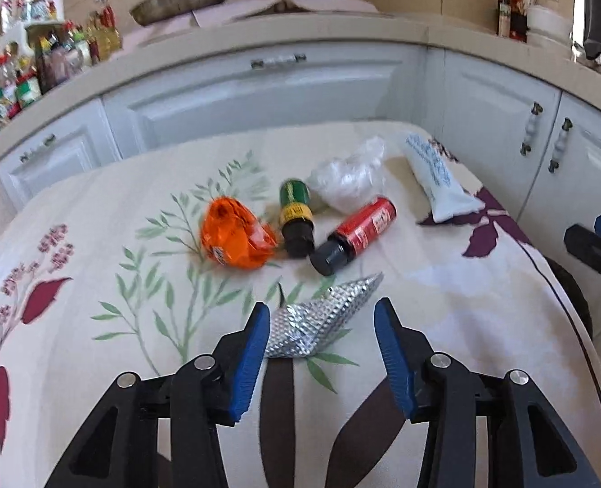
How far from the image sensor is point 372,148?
8.40 inches

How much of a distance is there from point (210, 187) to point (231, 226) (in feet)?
0.391

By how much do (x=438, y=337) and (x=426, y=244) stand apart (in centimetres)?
7.4

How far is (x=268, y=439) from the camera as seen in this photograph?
0.105 metres

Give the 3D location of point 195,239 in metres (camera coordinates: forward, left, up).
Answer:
(0.209, 0.084, 0.003)

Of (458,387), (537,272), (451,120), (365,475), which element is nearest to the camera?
(458,387)

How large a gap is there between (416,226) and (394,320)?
12.1 centimetres

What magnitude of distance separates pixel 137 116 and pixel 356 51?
0.511m

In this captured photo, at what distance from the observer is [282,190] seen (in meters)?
0.214

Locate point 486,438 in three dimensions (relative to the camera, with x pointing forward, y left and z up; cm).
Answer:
(8.7, -8.9, -9.8)

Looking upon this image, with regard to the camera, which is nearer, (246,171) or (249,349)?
(249,349)

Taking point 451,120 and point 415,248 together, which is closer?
point 415,248

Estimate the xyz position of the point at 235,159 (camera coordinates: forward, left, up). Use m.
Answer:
(0.307, 0.077, 0.098)

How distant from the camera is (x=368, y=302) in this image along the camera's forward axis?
0.156 meters

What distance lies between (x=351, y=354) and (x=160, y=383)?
95 millimetres

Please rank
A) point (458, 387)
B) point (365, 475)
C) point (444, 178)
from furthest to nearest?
point (444, 178) → point (365, 475) → point (458, 387)

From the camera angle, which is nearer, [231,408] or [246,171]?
[231,408]

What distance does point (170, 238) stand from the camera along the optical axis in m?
0.214

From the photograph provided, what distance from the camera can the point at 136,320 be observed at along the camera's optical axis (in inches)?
6.18

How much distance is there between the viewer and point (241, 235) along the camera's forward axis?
6.53 inches

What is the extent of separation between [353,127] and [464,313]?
0.970ft

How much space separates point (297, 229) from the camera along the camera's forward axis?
18.1cm

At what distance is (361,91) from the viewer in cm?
59.4
